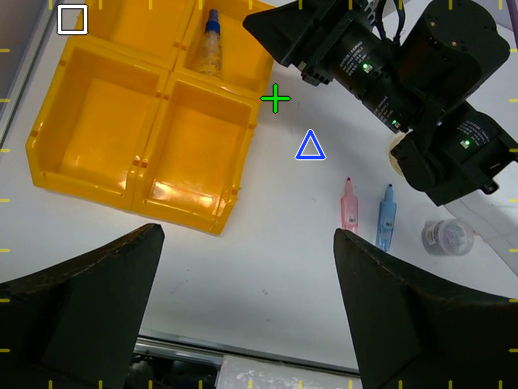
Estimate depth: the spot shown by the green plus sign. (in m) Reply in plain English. I'd say 0.505 meters.
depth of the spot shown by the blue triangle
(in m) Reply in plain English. Approximately 0.511 meters.
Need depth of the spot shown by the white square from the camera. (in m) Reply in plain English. The depth is 0.444 meters.
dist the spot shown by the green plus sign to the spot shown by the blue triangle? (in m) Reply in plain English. Roughly 0.093 meters.
